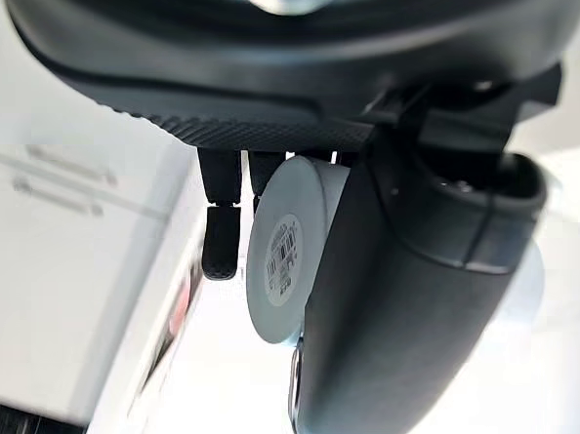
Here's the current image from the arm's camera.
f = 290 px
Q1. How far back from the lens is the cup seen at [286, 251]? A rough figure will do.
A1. Around 10 centimetres

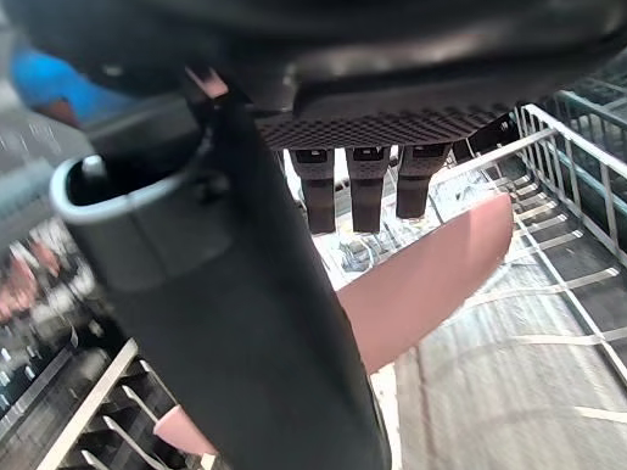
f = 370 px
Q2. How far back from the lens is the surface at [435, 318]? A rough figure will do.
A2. Around 14 centimetres

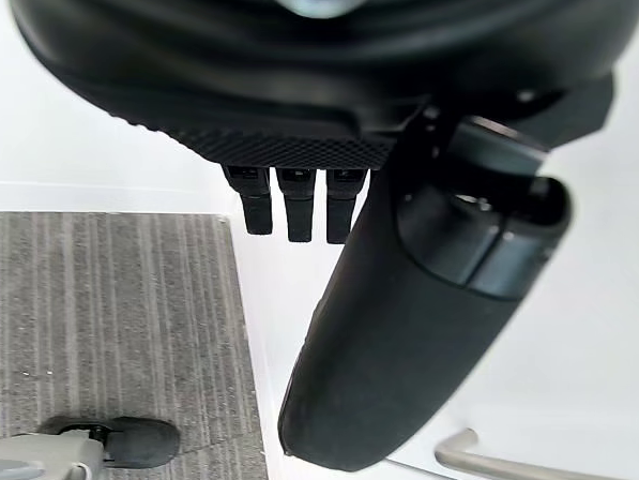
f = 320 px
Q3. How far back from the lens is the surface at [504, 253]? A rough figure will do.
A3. Around 4 centimetres

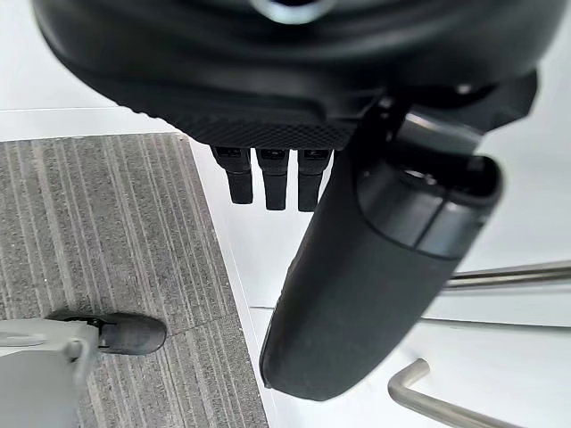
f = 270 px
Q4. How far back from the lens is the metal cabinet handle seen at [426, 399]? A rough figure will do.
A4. Around 15 centimetres

